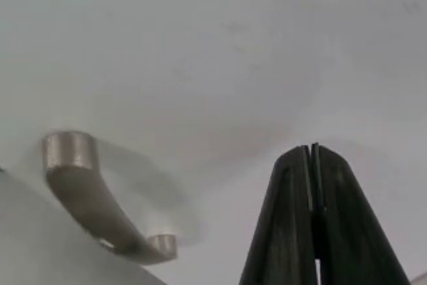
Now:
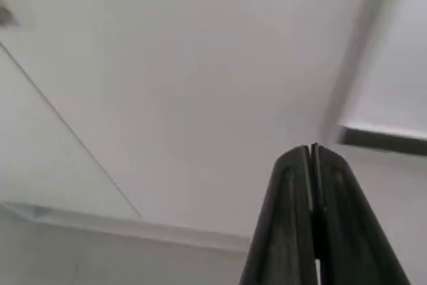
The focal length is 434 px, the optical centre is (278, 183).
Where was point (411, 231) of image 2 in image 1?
out of view
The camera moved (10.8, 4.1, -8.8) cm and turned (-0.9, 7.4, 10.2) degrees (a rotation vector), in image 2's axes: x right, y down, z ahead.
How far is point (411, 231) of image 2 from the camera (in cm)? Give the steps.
In image 1: out of view, so can't triangulate
Depth: about 98.1 cm
